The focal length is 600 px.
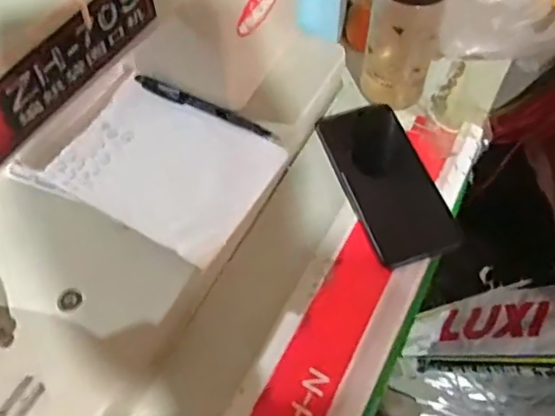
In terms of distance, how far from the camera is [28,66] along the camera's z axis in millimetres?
301

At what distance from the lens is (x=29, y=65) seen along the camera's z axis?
0.989 feet

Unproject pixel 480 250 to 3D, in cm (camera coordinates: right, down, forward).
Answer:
(36.9, 7.4, 108.1)

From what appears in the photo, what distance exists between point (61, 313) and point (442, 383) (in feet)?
2.86

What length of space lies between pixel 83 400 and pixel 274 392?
0.450 feet

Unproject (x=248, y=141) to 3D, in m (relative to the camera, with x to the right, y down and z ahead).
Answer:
(-0.024, -0.059, 0.514)

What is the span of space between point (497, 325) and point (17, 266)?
799 millimetres

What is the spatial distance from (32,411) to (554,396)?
2.890ft

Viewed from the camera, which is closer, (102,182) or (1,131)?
(1,131)

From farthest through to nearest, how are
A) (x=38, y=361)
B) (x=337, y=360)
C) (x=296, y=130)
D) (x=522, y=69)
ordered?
(x=522, y=69), (x=296, y=130), (x=337, y=360), (x=38, y=361)

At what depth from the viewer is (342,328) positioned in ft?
1.62

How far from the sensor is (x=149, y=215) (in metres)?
0.49

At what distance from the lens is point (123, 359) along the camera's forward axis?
1.438 ft

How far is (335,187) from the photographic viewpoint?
1.855 ft

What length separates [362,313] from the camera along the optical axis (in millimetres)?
499

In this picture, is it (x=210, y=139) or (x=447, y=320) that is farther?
(x=447, y=320)

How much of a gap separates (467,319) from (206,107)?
0.74 metres

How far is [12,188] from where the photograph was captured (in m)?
0.50

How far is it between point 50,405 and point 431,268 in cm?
31.3

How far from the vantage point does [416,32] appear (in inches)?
21.20

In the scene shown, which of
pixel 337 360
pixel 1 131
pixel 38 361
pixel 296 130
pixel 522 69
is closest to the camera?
pixel 1 131

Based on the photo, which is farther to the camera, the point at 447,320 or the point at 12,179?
the point at 447,320

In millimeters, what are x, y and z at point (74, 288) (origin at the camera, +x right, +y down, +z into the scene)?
(-151, 58, 462)
